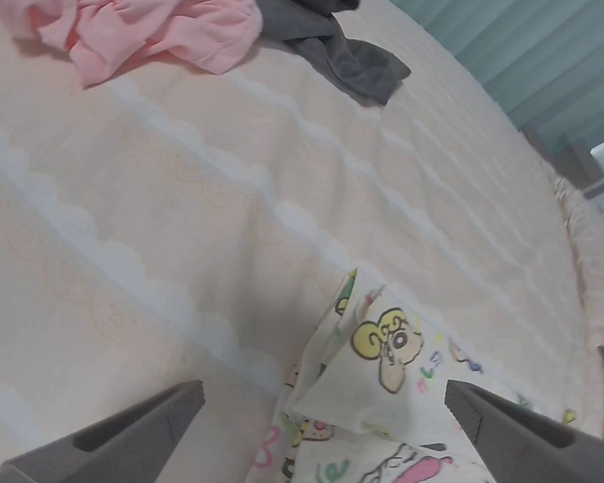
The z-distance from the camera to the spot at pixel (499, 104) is 1051 mm.
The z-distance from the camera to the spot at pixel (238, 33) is 166 mm.
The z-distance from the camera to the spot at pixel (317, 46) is 218 mm.
